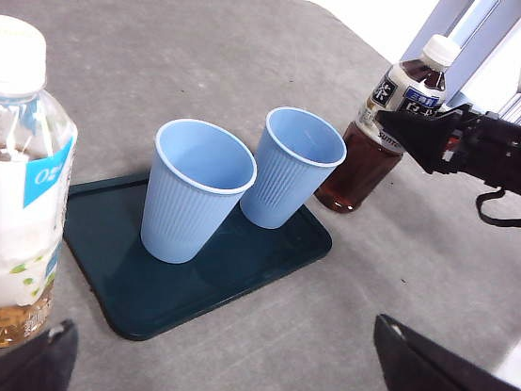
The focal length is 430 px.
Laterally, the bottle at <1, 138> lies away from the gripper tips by 0.09 m left.
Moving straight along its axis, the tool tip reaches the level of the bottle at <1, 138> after 0.07 m.
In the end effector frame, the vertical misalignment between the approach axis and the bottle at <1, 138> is 0.04 m up.
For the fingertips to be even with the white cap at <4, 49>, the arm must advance 0.07 m.
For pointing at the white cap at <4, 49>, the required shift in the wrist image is up.
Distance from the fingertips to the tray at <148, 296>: 0.24 m.
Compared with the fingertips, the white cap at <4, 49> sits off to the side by 0.08 m left.
